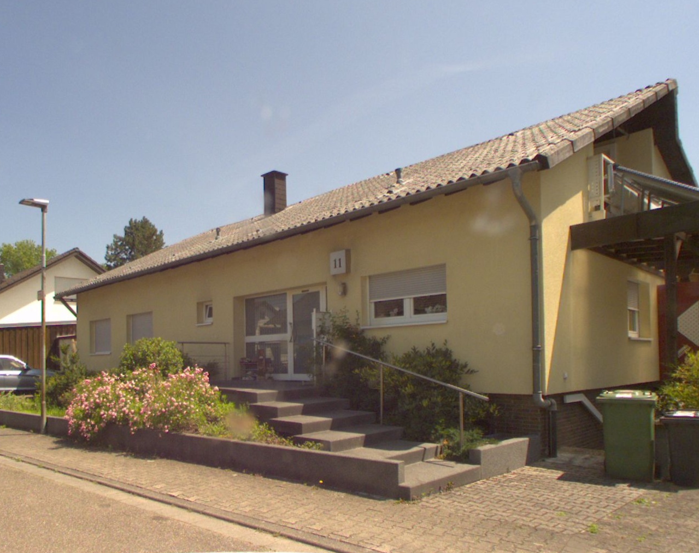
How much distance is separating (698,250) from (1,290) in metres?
23.9

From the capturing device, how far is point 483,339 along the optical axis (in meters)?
8.93

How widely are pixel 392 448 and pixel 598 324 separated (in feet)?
16.8

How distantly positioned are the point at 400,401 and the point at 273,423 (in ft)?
7.23

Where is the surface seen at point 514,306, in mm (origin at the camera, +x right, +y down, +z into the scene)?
(2355, 490, 8731)

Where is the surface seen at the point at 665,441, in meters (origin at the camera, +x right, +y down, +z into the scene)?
(3.76, 2.05, 7.34)

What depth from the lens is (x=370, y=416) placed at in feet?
27.3

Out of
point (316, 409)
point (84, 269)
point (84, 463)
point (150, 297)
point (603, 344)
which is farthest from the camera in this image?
point (84, 269)

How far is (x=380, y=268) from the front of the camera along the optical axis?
1022 cm

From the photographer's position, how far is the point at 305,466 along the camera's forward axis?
6276 mm

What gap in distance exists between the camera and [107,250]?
2184 inches

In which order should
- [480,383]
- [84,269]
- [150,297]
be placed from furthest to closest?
[84,269] > [150,297] > [480,383]

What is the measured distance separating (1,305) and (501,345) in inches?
876

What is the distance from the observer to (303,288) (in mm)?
11899

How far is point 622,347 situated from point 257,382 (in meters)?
6.91

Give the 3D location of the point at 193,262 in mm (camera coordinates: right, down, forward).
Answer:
(-4088, -407, 13445)

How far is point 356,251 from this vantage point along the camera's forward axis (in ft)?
34.8

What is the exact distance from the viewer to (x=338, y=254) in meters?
10.8

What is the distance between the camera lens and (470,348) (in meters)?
9.05

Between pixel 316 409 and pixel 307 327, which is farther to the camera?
pixel 307 327

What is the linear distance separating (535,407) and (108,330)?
46.0ft

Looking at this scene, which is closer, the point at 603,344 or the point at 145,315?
the point at 603,344

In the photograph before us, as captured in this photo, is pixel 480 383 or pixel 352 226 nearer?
pixel 480 383
